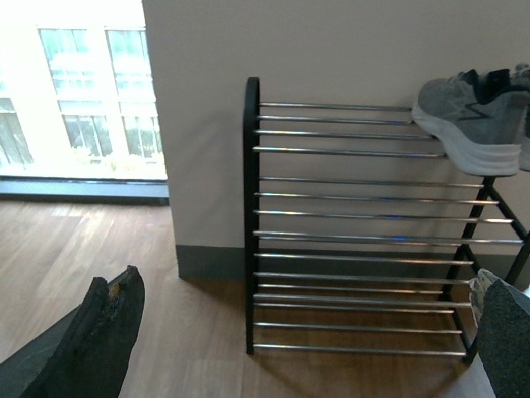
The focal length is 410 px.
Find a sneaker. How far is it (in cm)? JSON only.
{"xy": [472, 112], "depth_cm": 48.8}
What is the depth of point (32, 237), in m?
1.064
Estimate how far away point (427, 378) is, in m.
0.744
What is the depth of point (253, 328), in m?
0.772
